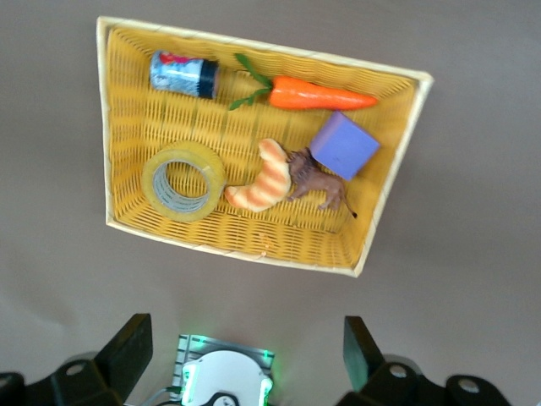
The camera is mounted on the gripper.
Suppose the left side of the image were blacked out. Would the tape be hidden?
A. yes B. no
A
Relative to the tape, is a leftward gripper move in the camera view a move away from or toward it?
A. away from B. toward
B
